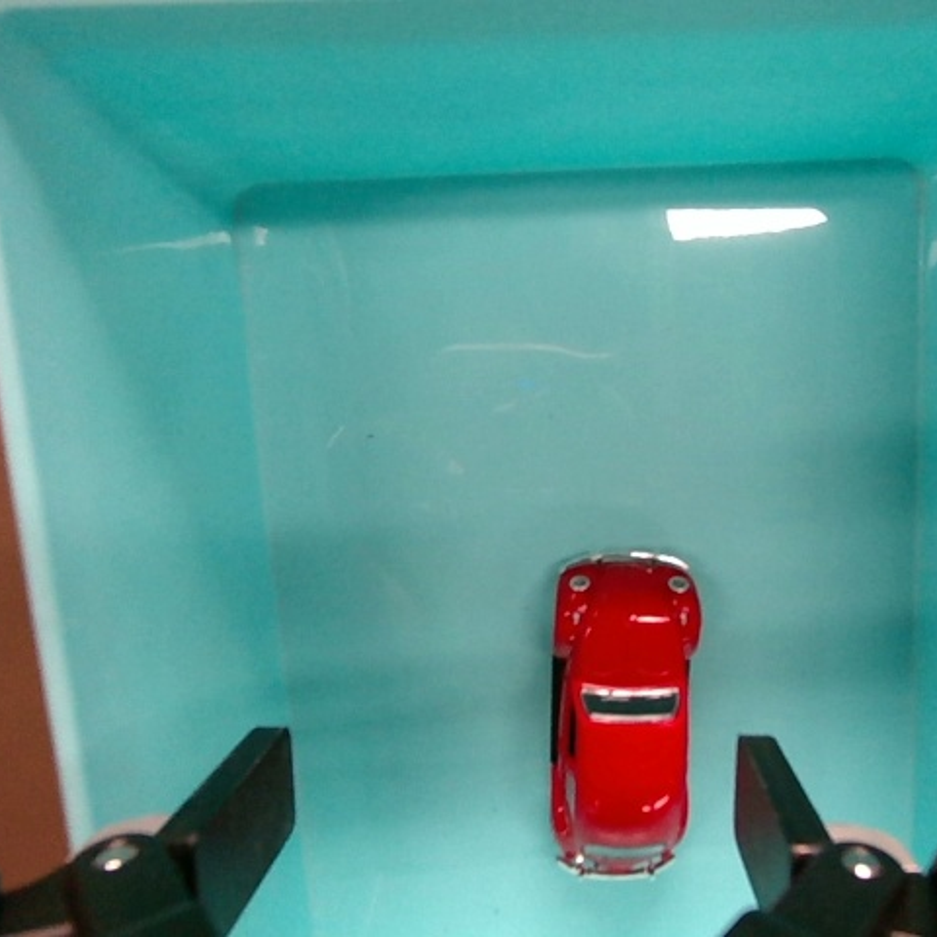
Query: is it lined up with the red beetle toy near <623, 733> within 0.015 metres or not
Result: no
Query: how far ahead along the gripper direction is the blue box near <139, 490>
Result: Looking down the gripper's axis, the fingertips are behind the blue box near <139, 490> by 0.023 metres.
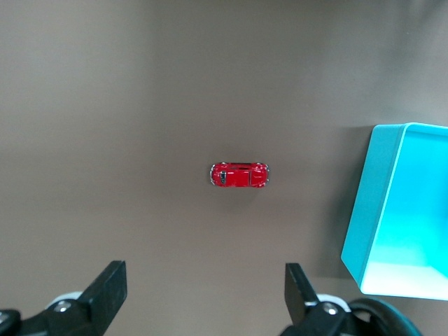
Query: how far ahead along the gripper direction is the box near <378, 196>
Result: Looking down the gripper's axis, the fingertips are behind the box near <378, 196> by 0.312 metres.
